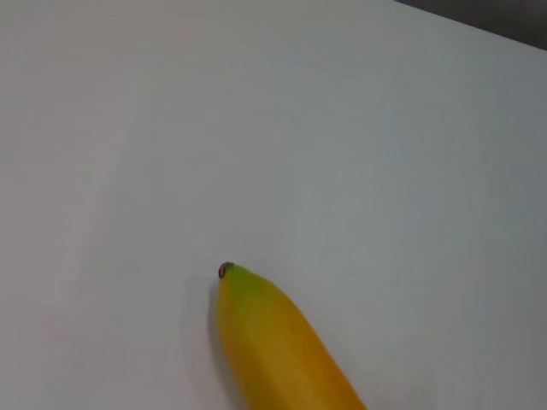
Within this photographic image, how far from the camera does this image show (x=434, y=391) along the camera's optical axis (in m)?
0.239

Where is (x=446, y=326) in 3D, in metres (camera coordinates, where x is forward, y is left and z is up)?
(0.261, -0.089, -0.060)

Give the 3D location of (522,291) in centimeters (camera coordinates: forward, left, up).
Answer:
(28.7, -13.9, -4.6)

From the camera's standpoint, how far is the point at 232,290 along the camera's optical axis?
0.205m

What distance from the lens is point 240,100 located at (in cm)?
31.9

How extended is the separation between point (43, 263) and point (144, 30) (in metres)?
0.176

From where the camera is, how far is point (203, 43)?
342 mm

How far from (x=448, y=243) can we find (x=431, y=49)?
18.5cm

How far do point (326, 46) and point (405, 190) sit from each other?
13.1cm

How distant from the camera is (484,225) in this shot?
31.0 cm

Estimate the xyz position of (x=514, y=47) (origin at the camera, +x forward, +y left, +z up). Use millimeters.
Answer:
(443, -208, 135)

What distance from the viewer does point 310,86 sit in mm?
345

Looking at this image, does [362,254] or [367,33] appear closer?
[362,254]

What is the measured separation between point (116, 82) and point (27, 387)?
0.572ft

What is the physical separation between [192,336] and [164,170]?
92 millimetres

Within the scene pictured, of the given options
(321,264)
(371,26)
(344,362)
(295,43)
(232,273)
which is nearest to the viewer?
(232,273)

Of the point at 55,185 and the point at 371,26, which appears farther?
the point at 371,26

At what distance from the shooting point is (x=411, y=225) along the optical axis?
0.295 meters

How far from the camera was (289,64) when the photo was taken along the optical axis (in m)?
0.352

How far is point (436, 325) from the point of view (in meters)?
0.260

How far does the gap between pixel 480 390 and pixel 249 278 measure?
0.412 feet

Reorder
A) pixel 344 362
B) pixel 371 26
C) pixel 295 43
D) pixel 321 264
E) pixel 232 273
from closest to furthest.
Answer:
pixel 232 273, pixel 344 362, pixel 321 264, pixel 295 43, pixel 371 26

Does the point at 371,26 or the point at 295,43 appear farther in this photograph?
the point at 371,26
